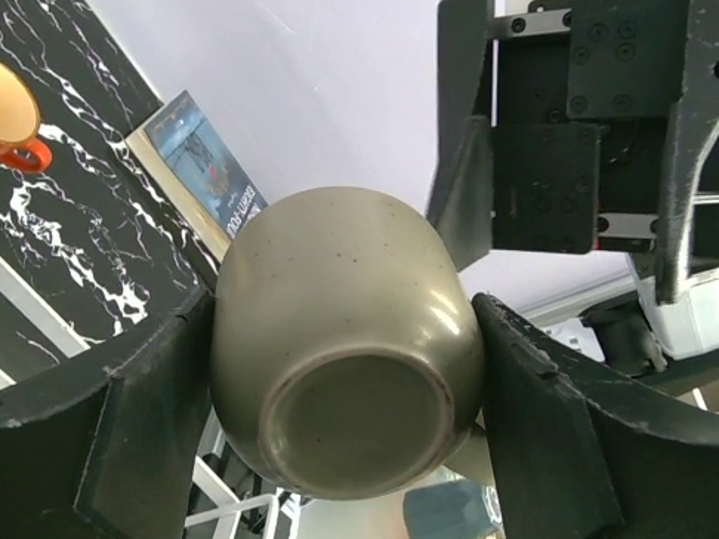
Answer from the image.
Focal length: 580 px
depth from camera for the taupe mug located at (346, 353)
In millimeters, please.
102 mm
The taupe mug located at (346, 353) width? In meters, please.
0.054 m
